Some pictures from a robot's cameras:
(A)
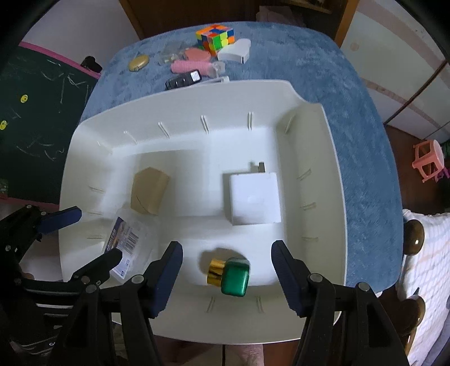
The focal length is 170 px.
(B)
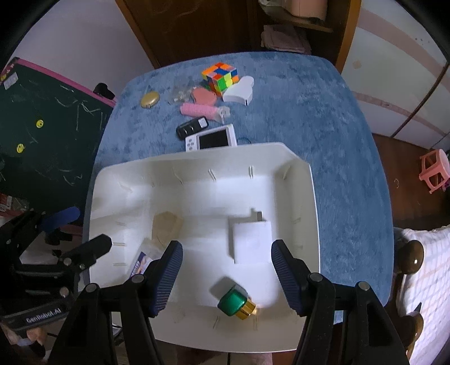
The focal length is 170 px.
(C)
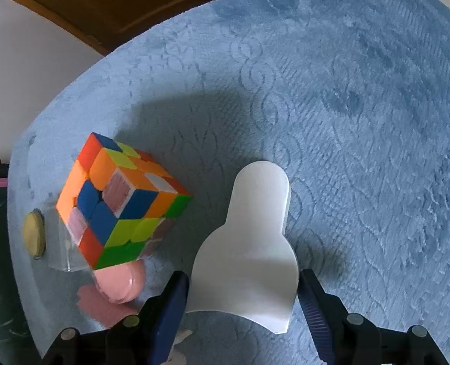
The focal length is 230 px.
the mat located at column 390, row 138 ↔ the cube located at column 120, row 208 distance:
15 centimetres
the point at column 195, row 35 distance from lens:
16 centimetres
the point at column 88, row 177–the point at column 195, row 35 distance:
14 centimetres
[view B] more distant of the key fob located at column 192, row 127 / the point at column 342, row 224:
the key fob located at column 192, row 127
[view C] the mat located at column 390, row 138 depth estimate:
11 centimetres
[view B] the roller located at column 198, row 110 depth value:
30 centimetres
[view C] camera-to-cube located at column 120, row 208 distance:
10 centimetres
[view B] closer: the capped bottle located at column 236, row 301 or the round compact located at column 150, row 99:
the capped bottle
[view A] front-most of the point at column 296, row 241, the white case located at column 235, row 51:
the point at column 296, row 241
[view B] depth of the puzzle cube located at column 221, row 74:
28 centimetres
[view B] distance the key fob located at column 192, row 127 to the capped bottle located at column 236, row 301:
29 centimetres
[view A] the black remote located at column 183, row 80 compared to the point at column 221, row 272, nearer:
the point at column 221, row 272
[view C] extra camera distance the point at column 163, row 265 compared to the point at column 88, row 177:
4 centimetres
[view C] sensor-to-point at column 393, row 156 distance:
11 centimetres
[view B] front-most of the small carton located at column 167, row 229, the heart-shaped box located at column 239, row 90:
the small carton
